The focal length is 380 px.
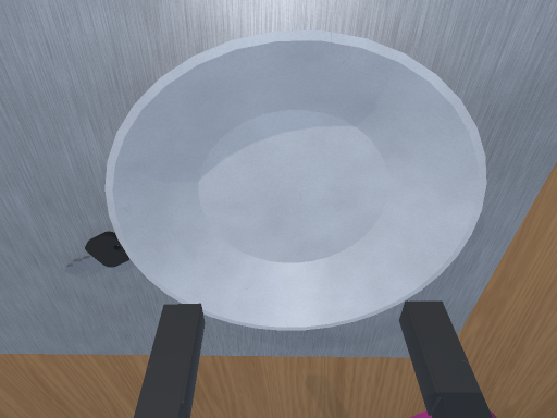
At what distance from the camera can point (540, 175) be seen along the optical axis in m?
0.18

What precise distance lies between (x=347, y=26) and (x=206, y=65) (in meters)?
0.05

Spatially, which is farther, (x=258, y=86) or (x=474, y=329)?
(x=474, y=329)

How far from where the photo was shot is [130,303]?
237 millimetres

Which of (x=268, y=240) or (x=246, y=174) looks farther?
(x=268, y=240)

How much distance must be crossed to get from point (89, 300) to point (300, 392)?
0.18 meters

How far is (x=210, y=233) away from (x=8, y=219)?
0.335 feet

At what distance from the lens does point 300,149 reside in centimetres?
16.5

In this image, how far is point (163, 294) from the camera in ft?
0.76

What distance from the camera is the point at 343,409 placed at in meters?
0.33

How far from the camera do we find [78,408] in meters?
0.33

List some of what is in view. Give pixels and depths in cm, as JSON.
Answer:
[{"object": "key", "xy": [100, 254], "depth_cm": 20.5}, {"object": "plate", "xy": [296, 180], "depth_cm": 17.5}]

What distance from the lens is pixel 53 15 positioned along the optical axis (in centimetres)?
13.5

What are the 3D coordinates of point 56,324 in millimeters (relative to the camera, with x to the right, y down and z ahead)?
(-145, 76, 251)

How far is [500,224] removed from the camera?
0.20 m

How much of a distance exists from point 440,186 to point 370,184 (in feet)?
0.10

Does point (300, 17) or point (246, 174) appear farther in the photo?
point (246, 174)

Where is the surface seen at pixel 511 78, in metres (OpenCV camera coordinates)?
(0.091, -0.051, 0.151)
